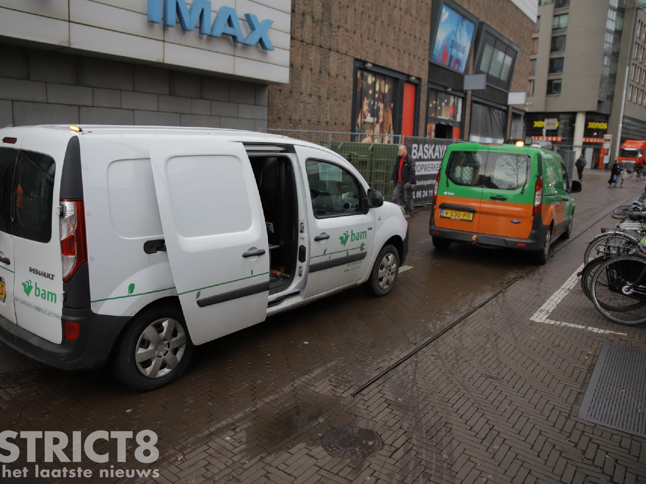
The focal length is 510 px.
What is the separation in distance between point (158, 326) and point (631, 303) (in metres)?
5.43

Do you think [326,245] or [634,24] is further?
[634,24]

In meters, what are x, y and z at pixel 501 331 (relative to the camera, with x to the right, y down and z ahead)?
(2.00, 1.00, 5.78)

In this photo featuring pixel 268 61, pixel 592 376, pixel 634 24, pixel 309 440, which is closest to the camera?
pixel 309 440

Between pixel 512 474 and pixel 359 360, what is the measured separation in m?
1.82

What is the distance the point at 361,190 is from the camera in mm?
6131

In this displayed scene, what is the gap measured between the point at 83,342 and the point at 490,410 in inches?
121

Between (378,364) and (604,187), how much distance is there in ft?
93.0

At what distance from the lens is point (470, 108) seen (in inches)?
1127

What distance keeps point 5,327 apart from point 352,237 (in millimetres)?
3470

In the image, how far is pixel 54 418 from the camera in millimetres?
3581

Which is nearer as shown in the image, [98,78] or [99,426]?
[99,426]

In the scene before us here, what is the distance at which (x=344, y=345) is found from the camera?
516cm

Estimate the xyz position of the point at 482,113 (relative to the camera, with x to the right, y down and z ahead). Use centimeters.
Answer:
(949, -766, 3072)

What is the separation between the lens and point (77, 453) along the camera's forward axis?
324 cm

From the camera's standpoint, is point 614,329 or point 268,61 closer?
point 614,329

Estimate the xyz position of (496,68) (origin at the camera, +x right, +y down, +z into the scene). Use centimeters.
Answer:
(1042, -1042, 3095)

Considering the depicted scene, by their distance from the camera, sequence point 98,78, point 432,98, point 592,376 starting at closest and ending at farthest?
point 592,376
point 98,78
point 432,98

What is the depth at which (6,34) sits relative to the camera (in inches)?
330

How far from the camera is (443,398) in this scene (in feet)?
13.6

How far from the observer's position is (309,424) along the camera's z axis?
370cm

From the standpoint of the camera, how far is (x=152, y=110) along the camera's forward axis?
11672 millimetres

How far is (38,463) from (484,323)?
4663mm
